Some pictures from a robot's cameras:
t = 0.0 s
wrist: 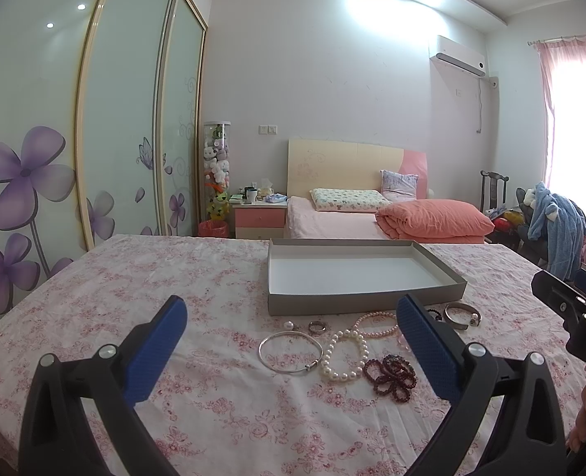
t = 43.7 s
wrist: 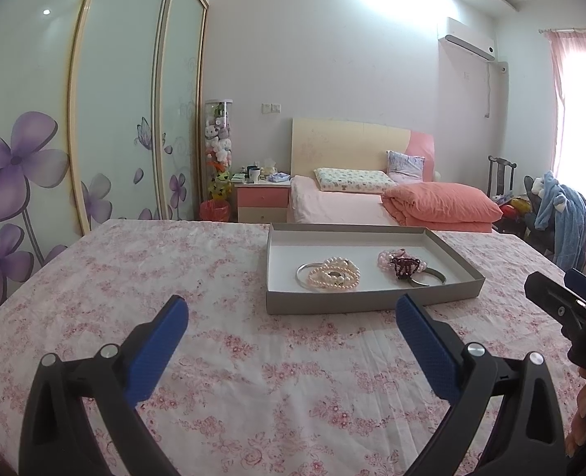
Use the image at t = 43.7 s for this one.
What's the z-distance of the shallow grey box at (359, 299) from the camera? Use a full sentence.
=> The z-distance from the camera to the shallow grey box at (359, 299) is 0.9 feet.
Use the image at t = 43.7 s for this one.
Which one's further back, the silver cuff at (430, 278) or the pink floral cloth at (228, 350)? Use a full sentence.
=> Measured from the camera, the farther of the silver cuff at (430, 278) and the pink floral cloth at (228, 350) is the silver cuff.
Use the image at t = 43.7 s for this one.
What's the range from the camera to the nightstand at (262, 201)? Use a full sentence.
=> The nightstand at (262, 201) appears at a camera distance of 6.9 feet.
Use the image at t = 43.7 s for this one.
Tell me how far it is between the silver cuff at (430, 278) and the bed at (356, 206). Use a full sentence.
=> The real-world distance between the silver cuff at (430, 278) and the bed at (356, 206) is approximately 4.4 feet.
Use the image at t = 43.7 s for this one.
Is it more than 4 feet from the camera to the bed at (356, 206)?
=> Yes.
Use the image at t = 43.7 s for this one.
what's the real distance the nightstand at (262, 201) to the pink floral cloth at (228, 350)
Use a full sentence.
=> Between the nightstand at (262, 201) and the pink floral cloth at (228, 350), the distance is 6.3 feet.
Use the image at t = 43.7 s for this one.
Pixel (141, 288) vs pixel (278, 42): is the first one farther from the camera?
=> No.
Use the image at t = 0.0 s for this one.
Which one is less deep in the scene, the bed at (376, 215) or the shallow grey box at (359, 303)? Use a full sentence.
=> Between the bed at (376, 215) and the shallow grey box at (359, 303), the one that comes first in depth is the shallow grey box.
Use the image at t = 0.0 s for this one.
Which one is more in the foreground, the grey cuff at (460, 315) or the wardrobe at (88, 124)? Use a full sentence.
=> Out of the grey cuff at (460, 315) and the wardrobe at (88, 124), closest to the camera is the grey cuff.
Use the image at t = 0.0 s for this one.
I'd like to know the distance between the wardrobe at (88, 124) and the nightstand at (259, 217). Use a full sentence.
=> Measured in 3D, the distance from the wardrobe at (88, 124) to the nightstand at (259, 217) is 5.2 feet.
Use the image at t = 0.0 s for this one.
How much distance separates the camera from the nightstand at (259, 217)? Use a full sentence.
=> Seen from the camera, the nightstand at (259, 217) lies at a depth of 7.1 feet.
